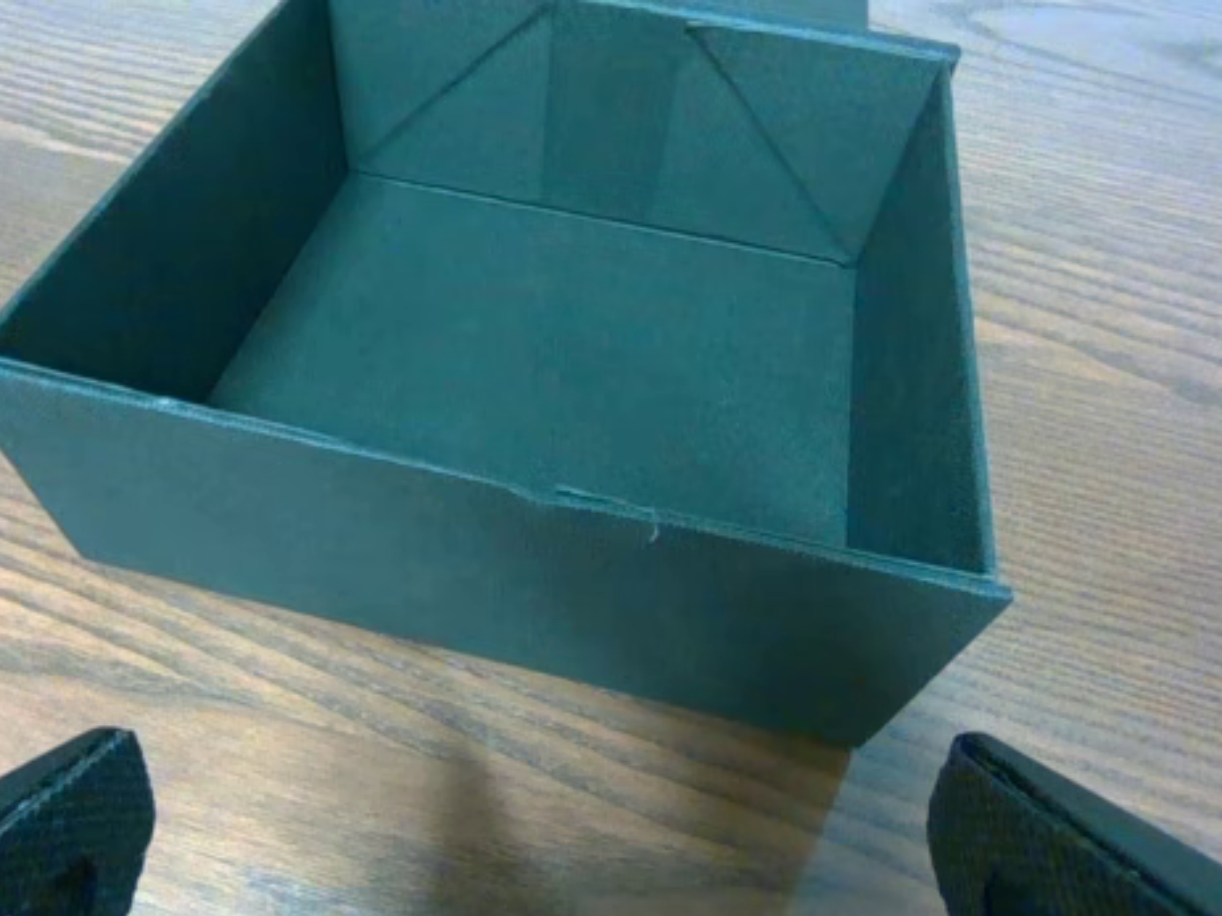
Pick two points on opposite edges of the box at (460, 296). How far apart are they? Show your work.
Real size ≈ 19.4 cm
Endpoints: (93, 213), (978, 414)
Size in the image = √((978 - 93)² + (414 - 213)²) = 908 px
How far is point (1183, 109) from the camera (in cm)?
38.3
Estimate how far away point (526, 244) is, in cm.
30.6
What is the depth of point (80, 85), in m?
0.36
